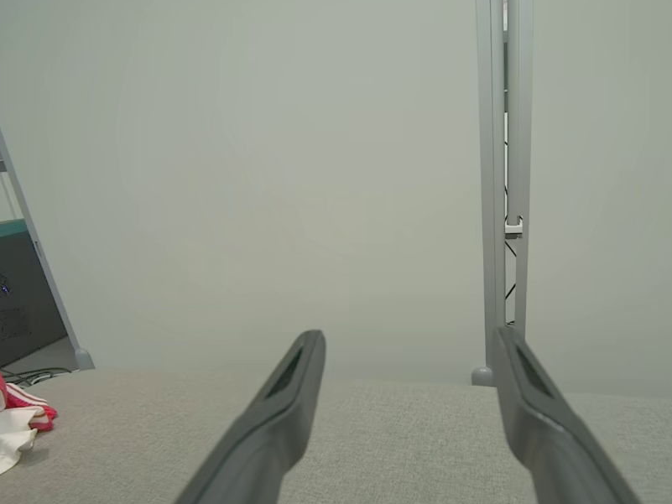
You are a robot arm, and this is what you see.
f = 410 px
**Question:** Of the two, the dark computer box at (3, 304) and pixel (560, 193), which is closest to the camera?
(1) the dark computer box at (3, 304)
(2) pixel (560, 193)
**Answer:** (2)

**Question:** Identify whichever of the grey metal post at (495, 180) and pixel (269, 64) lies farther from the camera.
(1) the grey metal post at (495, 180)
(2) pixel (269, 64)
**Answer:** (2)

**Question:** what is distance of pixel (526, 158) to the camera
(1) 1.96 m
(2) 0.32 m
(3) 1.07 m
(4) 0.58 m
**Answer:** (4)

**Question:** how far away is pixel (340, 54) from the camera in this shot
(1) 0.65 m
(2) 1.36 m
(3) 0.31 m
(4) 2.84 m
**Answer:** (1)

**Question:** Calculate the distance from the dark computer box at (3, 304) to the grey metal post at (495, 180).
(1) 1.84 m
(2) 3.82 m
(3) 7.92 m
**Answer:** (1)

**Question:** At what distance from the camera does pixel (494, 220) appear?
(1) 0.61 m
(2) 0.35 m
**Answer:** (1)

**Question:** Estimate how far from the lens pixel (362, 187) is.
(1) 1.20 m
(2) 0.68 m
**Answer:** (2)

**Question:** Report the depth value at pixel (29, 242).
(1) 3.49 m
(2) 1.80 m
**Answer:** (2)

